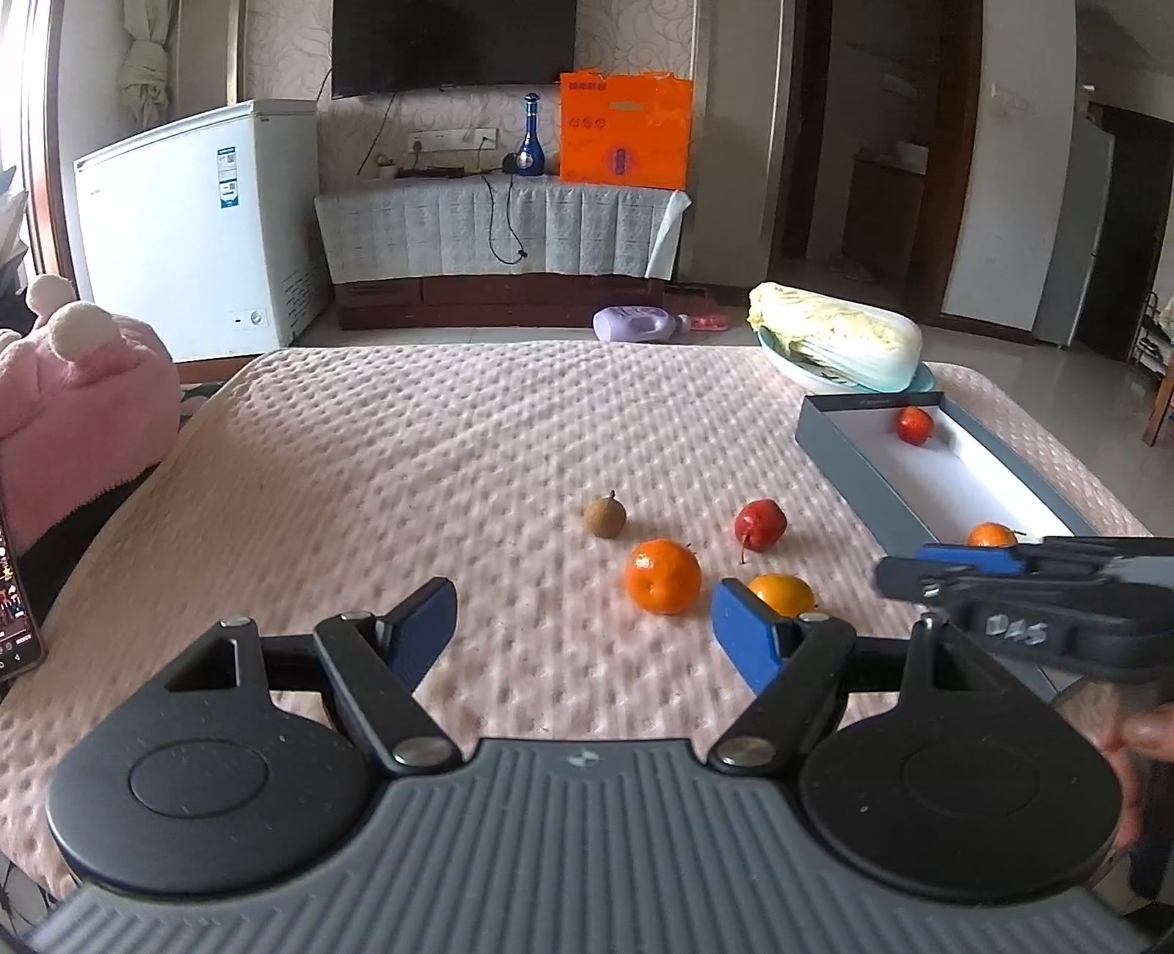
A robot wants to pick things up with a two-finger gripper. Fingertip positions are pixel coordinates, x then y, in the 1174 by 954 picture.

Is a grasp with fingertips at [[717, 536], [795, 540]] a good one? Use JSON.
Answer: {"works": true}

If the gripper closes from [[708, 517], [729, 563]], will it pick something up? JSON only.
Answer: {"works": false, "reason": "misses"}

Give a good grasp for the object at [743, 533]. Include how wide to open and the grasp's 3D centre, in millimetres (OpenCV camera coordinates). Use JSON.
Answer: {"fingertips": [[724, 537], [789, 536]], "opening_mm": 45, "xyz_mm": [109, 49, 332]}

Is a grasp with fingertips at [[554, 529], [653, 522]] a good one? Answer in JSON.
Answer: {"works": true}

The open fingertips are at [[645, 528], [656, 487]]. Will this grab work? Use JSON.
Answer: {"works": false, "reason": "misses"}

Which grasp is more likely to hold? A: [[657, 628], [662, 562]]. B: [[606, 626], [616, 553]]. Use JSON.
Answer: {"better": "A", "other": "slips"}

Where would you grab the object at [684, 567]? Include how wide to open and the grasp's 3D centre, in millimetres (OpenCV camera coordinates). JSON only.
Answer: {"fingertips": [[603, 583], [716, 595]], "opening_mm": 63, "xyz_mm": [41, 71, 291]}

